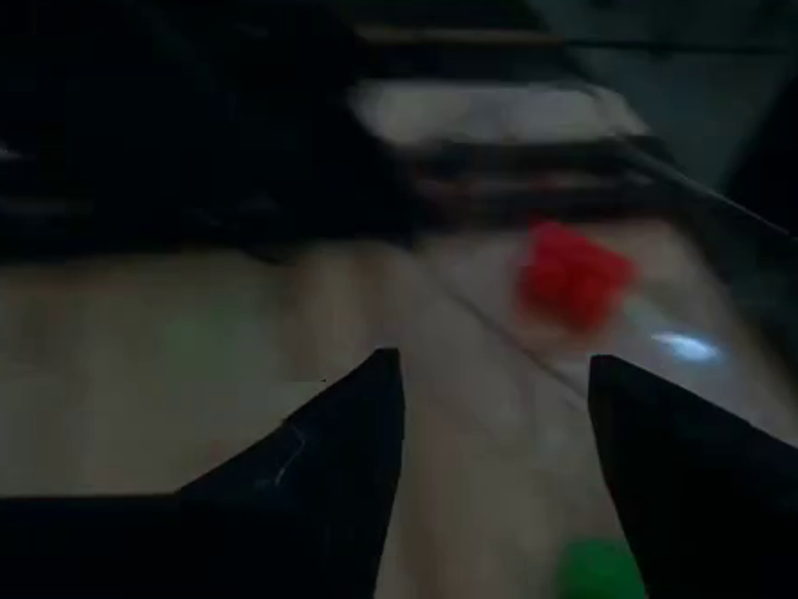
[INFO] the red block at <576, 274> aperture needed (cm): 5.4
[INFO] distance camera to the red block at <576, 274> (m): 0.326
